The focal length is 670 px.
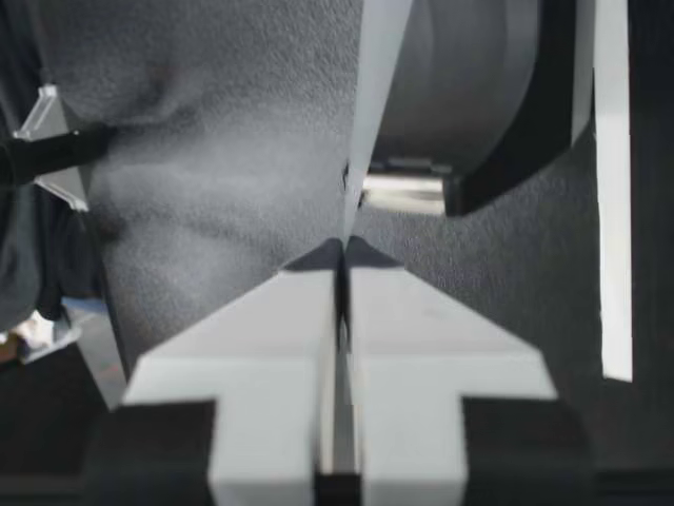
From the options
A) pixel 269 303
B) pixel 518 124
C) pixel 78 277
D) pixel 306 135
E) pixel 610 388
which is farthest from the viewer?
pixel 78 277

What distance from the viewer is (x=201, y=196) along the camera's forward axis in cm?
33.7

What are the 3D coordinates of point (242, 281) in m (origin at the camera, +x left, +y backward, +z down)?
(0.046, -0.338, 0.010)

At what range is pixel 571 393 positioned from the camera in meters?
0.230

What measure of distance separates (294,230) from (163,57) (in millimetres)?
107

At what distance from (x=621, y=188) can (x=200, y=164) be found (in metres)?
0.201

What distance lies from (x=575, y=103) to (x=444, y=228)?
0.074m

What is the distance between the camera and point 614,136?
19.2cm

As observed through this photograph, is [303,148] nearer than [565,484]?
No

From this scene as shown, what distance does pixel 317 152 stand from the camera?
10.77 inches

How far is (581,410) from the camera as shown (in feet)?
0.752

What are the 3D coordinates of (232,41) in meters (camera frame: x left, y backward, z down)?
(0.043, -0.284, -0.094)

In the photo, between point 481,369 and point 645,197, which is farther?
point 645,197

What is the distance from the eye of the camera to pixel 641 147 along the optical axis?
0.189 meters

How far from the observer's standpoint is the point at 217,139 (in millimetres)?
313

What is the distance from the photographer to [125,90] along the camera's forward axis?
0.350m

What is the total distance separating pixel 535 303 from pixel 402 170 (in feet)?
0.296

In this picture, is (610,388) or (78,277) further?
(78,277)

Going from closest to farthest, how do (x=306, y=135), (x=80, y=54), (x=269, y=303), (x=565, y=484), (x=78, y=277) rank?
(x=565, y=484) → (x=269, y=303) → (x=306, y=135) → (x=80, y=54) → (x=78, y=277)

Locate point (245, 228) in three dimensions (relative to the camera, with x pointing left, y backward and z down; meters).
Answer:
(0.042, -0.322, -0.017)

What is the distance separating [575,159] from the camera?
0.663 feet

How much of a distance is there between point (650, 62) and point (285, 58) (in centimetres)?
13.9

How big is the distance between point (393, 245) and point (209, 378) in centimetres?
20.0
